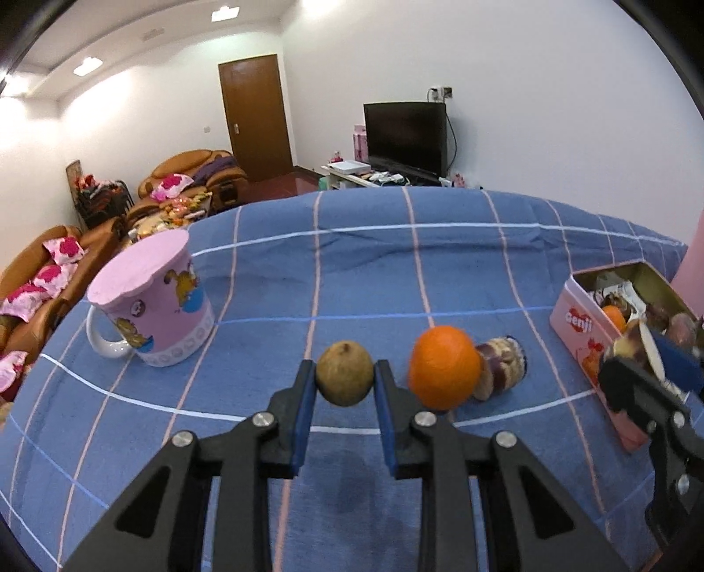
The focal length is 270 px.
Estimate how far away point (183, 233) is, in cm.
19.0
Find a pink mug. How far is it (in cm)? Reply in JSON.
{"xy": [150, 292], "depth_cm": 14.8}
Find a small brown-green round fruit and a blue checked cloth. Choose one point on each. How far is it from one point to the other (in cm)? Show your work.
Small brown-green round fruit: at (346, 368), depth ≈ 10.7 cm
Blue checked cloth: at (299, 275), depth ≈ 24.5 cm
Gap across the image ≈ 6.6 cm
Depth gap = 24.5 - 10.7 = 13.8 cm
Total distance = √(gap across the image² + depth gap²) = √(6.6² + 13.8²) = 15.3 cm
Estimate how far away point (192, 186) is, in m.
2.634
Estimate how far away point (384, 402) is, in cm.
8.9
